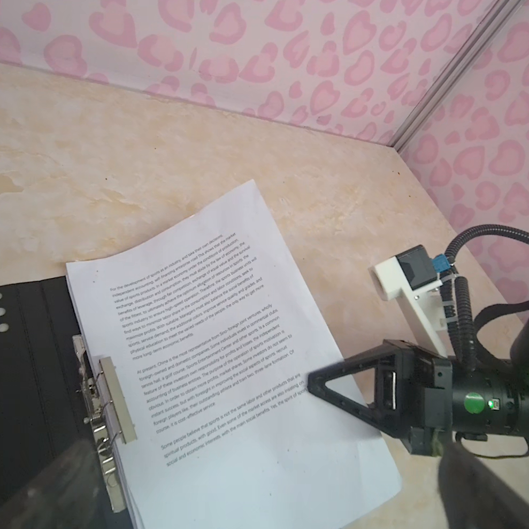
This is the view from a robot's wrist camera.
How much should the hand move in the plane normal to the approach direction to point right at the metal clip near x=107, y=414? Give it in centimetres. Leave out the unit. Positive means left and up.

12.4, -14.9

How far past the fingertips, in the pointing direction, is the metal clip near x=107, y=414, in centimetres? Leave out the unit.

14.7

